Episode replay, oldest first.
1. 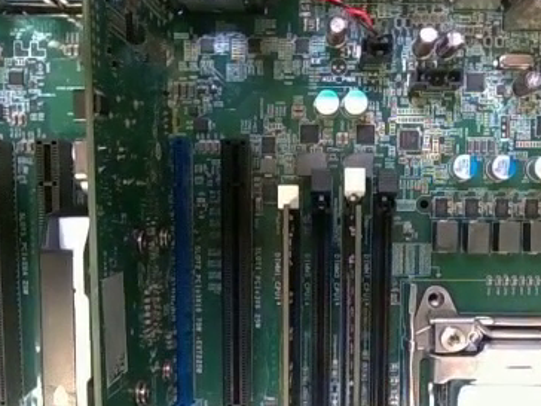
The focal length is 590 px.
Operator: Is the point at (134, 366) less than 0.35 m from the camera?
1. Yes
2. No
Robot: 1
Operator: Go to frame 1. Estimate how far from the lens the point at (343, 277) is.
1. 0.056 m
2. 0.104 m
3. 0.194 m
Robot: 3
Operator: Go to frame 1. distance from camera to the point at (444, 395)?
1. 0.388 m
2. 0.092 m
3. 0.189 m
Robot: 3
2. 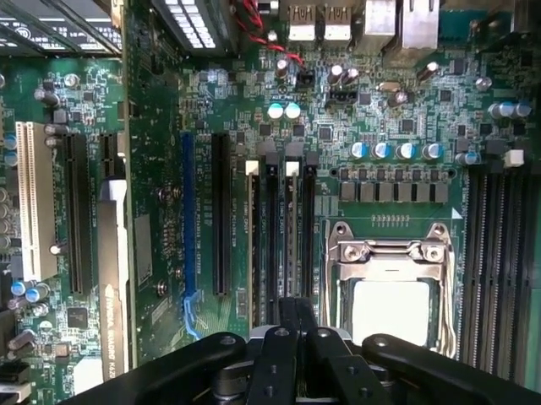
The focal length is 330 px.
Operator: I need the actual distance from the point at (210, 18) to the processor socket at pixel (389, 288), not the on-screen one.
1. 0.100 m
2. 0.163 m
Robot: 2
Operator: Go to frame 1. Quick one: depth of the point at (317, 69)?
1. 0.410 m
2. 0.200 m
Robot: 2
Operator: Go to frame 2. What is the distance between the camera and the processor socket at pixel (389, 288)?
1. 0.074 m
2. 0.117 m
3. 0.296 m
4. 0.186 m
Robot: 4
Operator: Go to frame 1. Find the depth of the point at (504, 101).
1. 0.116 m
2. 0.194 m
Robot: 2
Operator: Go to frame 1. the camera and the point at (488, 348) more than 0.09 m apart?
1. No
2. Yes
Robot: 2
